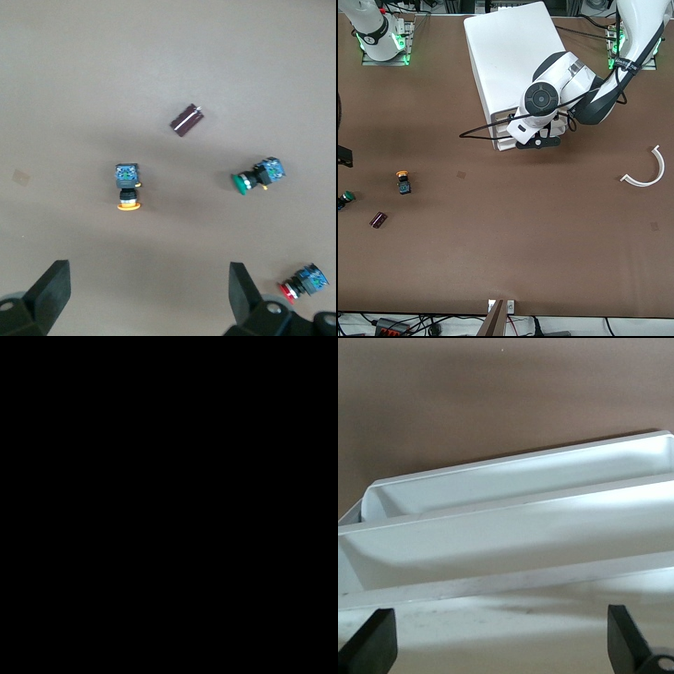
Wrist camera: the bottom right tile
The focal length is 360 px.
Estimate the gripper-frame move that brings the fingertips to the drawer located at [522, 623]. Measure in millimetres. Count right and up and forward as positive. [9, -8, 6]
